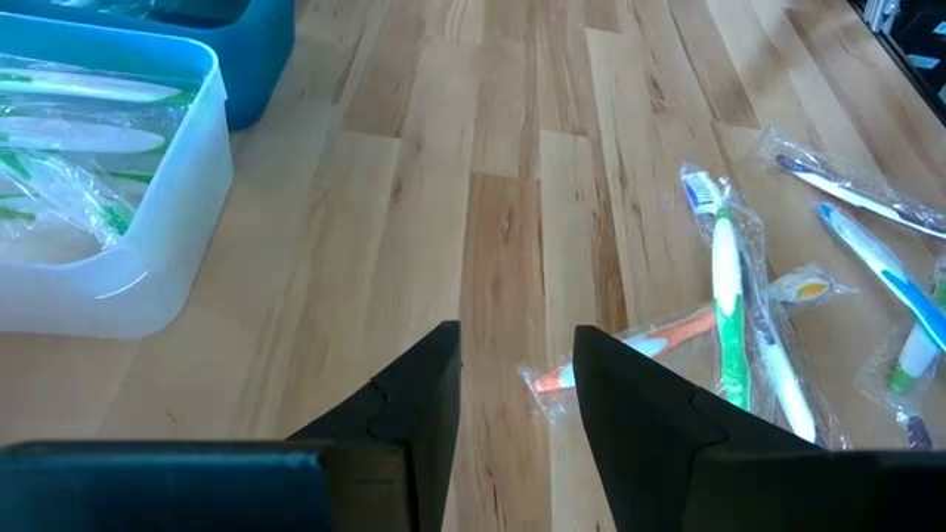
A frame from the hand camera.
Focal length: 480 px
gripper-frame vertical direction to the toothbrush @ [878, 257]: Down.
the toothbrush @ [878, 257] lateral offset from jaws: 0.24 metres to the right.
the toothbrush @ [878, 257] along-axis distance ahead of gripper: 0.18 metres.
